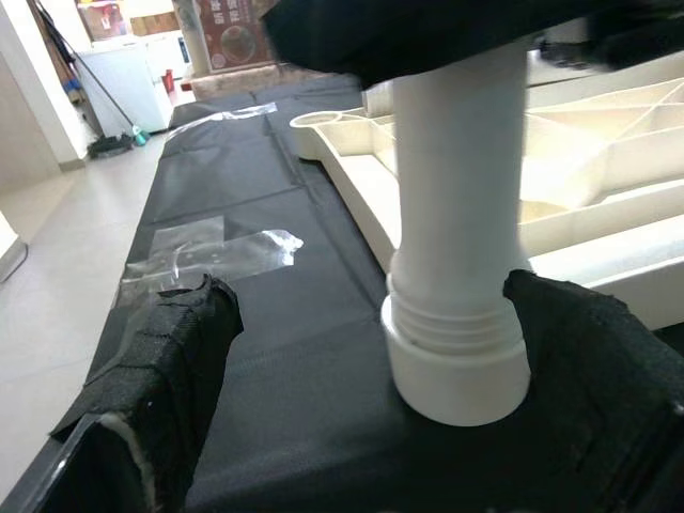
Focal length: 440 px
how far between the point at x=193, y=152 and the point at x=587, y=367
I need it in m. Looks like 0.541m.
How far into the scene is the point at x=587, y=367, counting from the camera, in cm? About 7.2cm.
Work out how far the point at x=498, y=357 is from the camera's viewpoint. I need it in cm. 14.6cm.
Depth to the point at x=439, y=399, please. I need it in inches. Somewhere near 6.4in.
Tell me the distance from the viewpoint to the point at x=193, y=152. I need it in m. I'd say 0.539m.
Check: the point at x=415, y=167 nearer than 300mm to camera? Yes.
